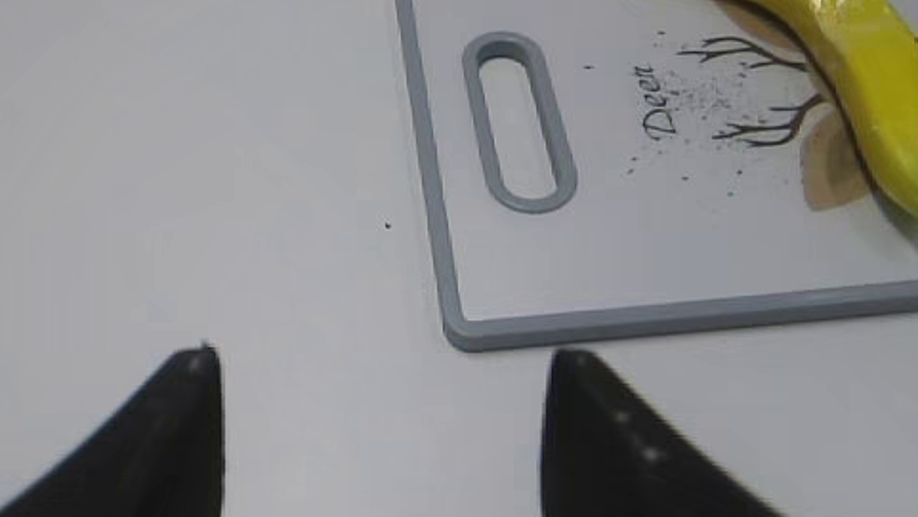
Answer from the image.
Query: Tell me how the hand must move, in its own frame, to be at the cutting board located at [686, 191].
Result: The gripper should go 13.3 cm right, 7.6 cm down and 27.3 cm forward.
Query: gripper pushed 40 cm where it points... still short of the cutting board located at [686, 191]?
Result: no
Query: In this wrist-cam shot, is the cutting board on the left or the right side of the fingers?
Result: My answer: right.
